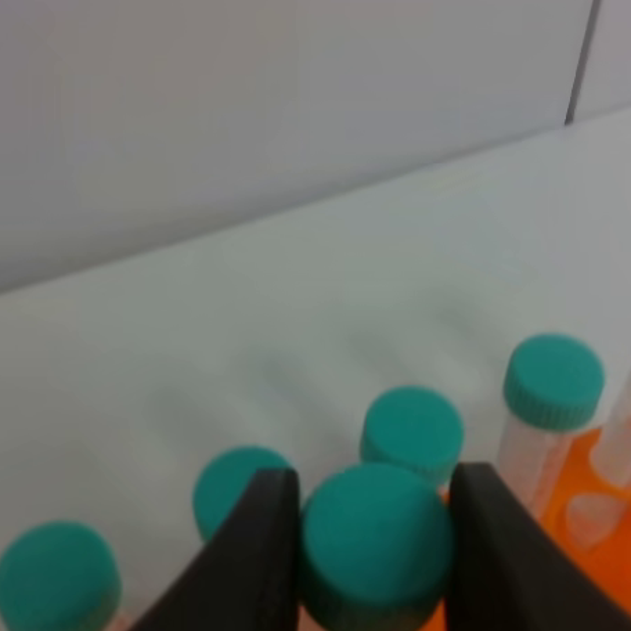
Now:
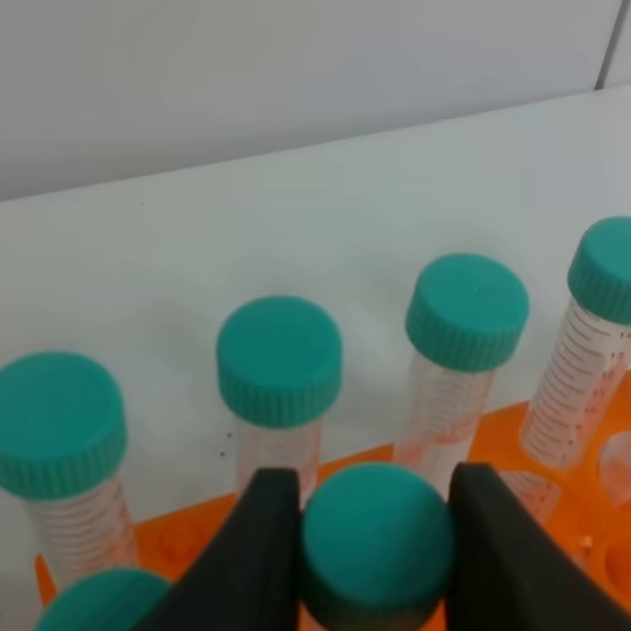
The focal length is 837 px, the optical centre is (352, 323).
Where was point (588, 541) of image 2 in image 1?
hidden
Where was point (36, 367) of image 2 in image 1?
[40, 535]
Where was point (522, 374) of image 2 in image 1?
[500, 414]
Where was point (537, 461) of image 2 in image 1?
hidden
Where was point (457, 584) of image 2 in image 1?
on the gripper
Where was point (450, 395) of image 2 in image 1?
hidden
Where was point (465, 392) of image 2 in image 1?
hidden
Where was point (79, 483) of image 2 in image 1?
out of view
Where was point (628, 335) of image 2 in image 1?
[559, 436]
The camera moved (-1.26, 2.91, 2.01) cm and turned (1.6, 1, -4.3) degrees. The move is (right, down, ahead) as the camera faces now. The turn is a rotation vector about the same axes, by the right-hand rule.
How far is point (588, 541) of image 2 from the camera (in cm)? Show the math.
In image 1: hidden, so can't triangulate
Depth ≈ 18.7 cm
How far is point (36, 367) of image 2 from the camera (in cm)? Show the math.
In image 1: (40, 535)
Lens distortion: small
Without the rotation = (40, 535) rotated by (-1.6, -1, 4.3) degrees = (5, 537)
Disparity in y = 537 − 367 = 170 px
Pixels from centre = 537 − 323 = 214 px
Depth = (focal length × move down − pixels from centre × move ahead) / disparity = (837 × 2.91 − 214 × 2.01) / 170 = (2435.67 − 430.14) / 170 = 2005.53 / 170 = 11.8 cm
